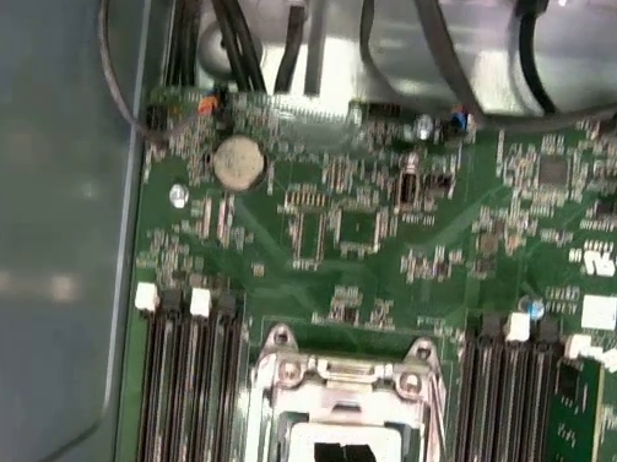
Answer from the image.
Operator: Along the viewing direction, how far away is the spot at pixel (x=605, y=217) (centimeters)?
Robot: Around 18.8 cm.
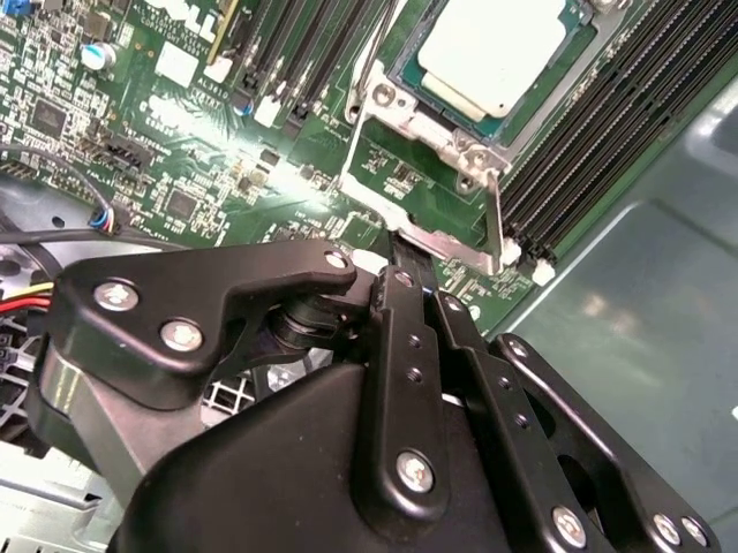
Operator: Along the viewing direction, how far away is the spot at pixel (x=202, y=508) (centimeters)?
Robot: Around 5.2 cm.
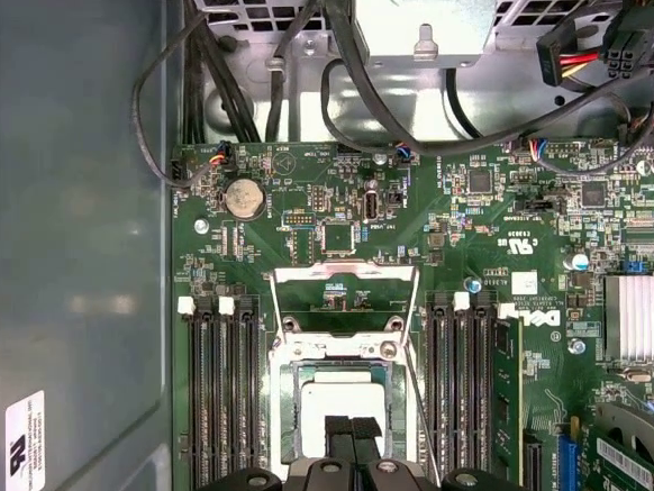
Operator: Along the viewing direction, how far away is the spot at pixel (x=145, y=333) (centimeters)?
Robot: Around 20.9 cm.
